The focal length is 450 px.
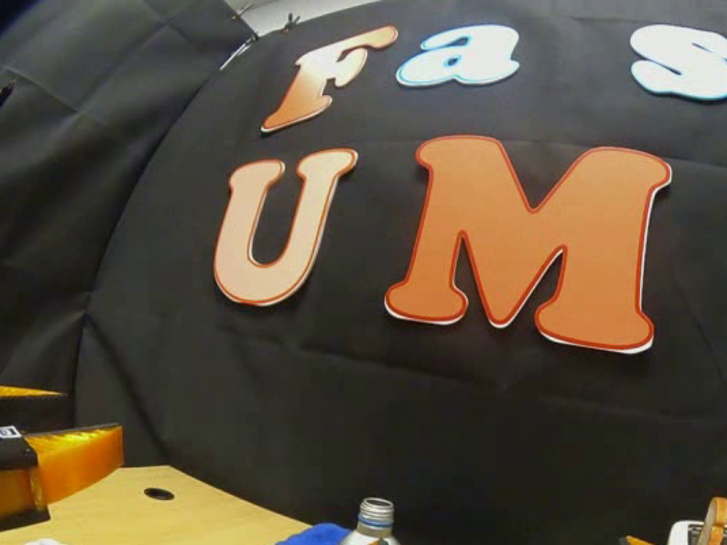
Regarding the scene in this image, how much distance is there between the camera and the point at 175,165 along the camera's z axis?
1.025 meters

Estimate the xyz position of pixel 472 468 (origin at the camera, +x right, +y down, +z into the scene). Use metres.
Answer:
(0.132, 0.288, 0.499)

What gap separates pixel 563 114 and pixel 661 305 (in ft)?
1.256

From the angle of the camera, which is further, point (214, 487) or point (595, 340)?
point (214, 487)

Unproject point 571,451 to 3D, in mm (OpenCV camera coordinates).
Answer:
(248, 248, 443)

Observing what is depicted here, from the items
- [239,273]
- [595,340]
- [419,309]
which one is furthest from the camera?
[239,273]

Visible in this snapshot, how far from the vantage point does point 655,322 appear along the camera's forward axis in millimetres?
430

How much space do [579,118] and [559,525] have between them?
0.685m

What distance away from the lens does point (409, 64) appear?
83.9cm

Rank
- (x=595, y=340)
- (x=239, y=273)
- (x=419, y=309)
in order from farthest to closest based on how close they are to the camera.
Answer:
(x=239, y=273)
(x=419, y=309)
(x=595, y=340)

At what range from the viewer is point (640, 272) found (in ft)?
1.496

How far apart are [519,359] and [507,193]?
0.264 m

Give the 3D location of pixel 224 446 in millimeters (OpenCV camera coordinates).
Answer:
(-263, 319, 686)

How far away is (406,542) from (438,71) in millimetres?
947

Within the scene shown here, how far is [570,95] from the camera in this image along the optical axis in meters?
0.621

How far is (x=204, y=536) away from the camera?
18.96 inches

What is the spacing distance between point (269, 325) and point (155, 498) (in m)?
0.383

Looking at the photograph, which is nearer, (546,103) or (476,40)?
(546,103)

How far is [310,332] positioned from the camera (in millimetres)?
660

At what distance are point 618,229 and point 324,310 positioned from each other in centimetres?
43.8

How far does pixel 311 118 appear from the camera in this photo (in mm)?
865

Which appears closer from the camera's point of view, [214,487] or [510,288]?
[510,288]

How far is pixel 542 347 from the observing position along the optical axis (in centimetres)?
49.3
